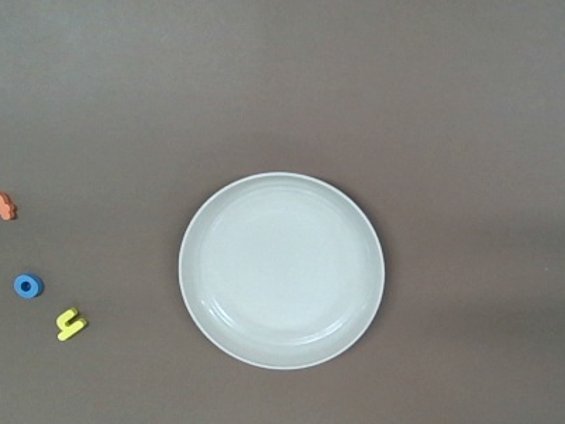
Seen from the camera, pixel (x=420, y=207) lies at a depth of 519 mm.
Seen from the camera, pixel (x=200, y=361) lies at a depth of 579 mm.
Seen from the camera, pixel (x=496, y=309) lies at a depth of 527 mm.
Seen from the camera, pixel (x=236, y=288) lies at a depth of 553 mm.
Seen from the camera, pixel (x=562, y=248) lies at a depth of 508 mm.
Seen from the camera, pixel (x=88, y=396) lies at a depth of 604 mm.
